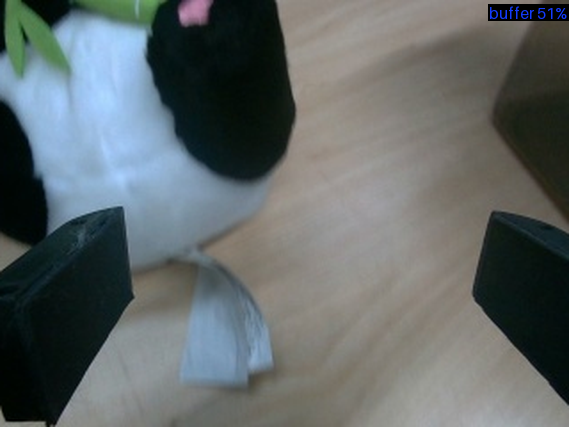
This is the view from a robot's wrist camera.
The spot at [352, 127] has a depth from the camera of 0.26 m.
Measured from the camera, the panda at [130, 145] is 0.15 m away.
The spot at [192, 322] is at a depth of 0.19 m.
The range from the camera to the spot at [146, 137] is 0.15 m.
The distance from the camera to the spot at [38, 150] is 0.15 m.
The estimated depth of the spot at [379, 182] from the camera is 0.24 m.
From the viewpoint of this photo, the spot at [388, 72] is 0.30 m away.
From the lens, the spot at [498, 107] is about 0.27 m away.
